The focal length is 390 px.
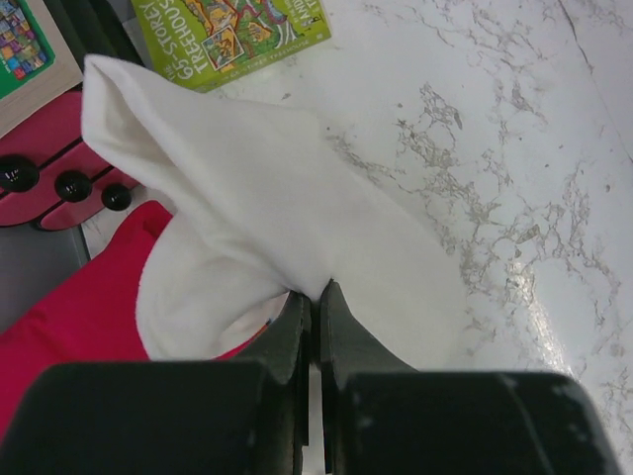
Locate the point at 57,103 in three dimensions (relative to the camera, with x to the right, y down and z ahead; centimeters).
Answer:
(-19.4, -10.0, 28.2)

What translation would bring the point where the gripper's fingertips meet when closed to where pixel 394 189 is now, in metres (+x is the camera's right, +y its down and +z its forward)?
(0.077, -0.070, 0.258)

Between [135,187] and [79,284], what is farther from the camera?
[135,187]

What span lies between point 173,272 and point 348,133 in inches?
11.98

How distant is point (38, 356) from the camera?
315 millimetres

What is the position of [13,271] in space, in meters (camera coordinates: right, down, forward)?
(-0.339, 0.036, 0.421)

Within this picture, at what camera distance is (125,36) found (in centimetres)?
42.1

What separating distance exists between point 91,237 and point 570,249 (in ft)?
1.732

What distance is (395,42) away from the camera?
16.29 inches

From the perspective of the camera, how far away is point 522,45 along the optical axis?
1.286 ft

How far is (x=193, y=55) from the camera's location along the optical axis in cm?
42.6

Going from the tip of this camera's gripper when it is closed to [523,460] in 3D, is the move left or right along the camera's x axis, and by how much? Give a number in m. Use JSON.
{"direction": "right", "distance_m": 0.017}

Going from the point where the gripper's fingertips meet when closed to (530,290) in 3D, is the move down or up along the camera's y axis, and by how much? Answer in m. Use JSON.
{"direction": "down", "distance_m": 0.032}

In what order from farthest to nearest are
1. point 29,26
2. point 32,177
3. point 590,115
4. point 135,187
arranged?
point 135,187
point 590,115
point 32,177
point 29,26

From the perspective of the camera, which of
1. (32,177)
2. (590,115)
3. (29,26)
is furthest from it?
(590,115)

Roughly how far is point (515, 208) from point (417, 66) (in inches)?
7.05

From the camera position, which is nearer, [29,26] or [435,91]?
[29,26]

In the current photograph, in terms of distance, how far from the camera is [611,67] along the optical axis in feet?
1.237

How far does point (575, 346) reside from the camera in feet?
1.219

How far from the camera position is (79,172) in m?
0.362

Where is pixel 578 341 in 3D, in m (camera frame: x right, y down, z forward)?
(0.248, 0.100, 0.371)

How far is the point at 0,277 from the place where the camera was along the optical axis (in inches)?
15.96

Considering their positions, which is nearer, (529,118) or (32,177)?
(32,177)

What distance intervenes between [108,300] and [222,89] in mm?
264

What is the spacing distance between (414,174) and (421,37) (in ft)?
0.486

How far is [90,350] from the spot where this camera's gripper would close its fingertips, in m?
0.264

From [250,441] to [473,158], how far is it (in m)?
0.408
